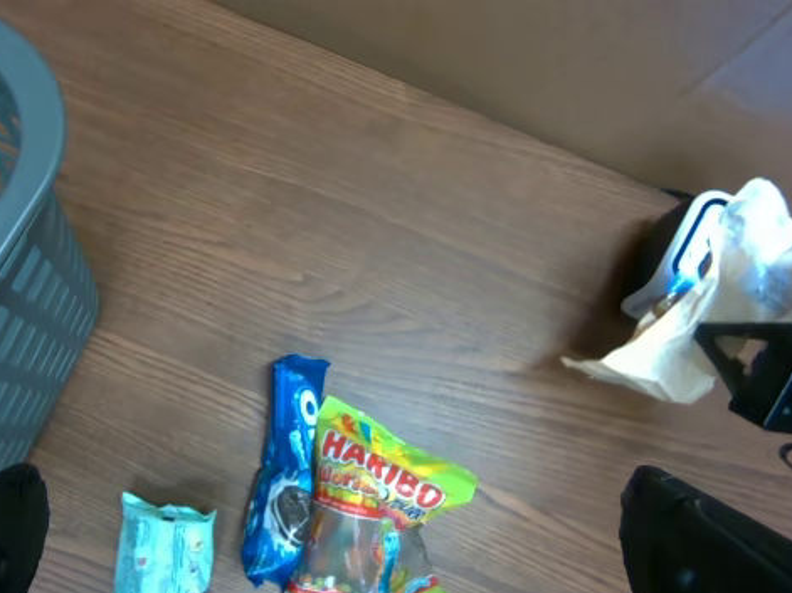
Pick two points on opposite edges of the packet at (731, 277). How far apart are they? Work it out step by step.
Real span ≈ 20.2 cm
Edge pixels: (639, 393), (787, 208)
Span in pixels = √((787 − 639)² + (393 − 208)²) = 237 px
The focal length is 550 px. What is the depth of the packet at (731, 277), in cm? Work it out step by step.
Depth = focal length × real span ÷ span in pixels = 550 × 20.2 ÷ 237 = 46.9 cm
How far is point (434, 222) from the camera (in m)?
0.564
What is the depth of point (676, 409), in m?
0.541
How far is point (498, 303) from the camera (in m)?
0.548
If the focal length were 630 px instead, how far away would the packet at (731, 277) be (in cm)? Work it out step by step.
Depth = focal length × real span ÷ span in pixels = 630 × 20.2 ÷ 237 = 53.7 cm
